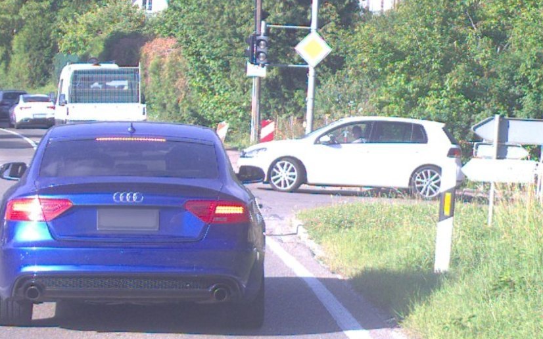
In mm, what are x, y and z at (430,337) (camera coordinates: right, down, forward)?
(1043, 1093, 14760)

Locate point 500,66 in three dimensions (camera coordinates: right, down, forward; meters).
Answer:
(4.79, -2.14, 47.04)

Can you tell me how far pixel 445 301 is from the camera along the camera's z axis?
15926 mm

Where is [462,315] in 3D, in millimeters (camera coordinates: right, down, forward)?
(1253, 946, 14749)

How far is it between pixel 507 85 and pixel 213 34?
108 feet

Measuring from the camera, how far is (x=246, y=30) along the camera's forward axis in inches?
2810

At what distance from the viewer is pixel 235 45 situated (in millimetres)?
74431

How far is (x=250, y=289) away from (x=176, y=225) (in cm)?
63

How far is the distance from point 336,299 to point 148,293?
3692 mm

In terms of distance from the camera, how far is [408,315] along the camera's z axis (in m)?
16.2

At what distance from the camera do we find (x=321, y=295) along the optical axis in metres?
17.8

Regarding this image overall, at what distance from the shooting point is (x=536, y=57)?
45.5 m

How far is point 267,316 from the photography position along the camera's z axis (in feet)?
48.3

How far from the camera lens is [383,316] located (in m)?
16.1

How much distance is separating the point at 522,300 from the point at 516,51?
105ft

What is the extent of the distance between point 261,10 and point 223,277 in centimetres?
5751

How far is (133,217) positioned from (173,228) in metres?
0.27

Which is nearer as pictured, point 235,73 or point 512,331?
point 512,331

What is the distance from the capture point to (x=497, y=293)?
15591mm
